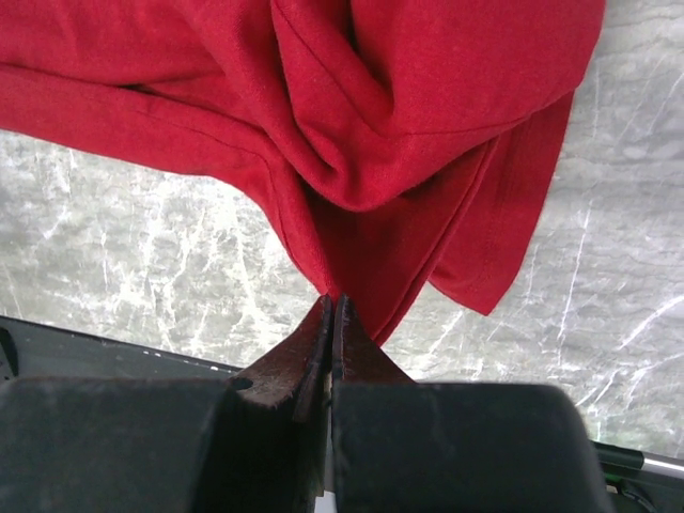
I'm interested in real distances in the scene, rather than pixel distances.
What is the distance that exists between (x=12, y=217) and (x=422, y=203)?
318mm

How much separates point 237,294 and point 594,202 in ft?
0.756

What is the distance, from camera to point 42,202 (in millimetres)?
307

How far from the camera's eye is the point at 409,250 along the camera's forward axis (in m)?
0.199

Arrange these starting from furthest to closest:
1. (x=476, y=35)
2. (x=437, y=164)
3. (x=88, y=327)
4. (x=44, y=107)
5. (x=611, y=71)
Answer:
(x=88, y=327)
(x=44, y=107)
(x=611, y=71)
(x=437, y=164)
(x=476, y=35)

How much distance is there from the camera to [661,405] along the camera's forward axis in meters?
0.259

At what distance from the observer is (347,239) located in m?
0.207

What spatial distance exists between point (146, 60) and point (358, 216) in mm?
143

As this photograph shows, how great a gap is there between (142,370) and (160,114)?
9.03 inches

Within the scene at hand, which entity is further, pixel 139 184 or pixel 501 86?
pixel 139 184

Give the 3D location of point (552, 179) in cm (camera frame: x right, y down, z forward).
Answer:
(10.1, -3.8, 21.1)

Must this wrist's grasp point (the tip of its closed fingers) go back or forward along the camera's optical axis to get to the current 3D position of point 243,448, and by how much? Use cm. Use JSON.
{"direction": "back", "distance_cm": 10.8}

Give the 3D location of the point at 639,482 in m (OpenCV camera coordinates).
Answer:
(0.193, 0.153, 0.278)

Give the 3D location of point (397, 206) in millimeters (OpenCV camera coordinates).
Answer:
(23, -24, 208)

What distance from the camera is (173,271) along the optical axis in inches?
12.03

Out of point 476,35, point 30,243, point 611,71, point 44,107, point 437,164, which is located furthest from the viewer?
point 30,243

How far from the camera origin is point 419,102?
0.495 feet

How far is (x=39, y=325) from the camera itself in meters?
0.372

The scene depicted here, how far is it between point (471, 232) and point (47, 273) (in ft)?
1.092

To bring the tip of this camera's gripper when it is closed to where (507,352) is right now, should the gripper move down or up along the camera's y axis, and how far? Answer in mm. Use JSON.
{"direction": "down", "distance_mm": 44}

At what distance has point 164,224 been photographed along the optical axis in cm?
28.9

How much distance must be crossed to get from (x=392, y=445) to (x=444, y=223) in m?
0.180

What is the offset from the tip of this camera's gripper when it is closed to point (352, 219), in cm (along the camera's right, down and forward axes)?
(0.6, -3.6, 6.3)

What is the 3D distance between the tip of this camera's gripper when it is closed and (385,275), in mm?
52

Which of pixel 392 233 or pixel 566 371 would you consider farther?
pixel 566 371

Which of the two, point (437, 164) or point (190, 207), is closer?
point (437, 164)

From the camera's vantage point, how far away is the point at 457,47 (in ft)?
0.463
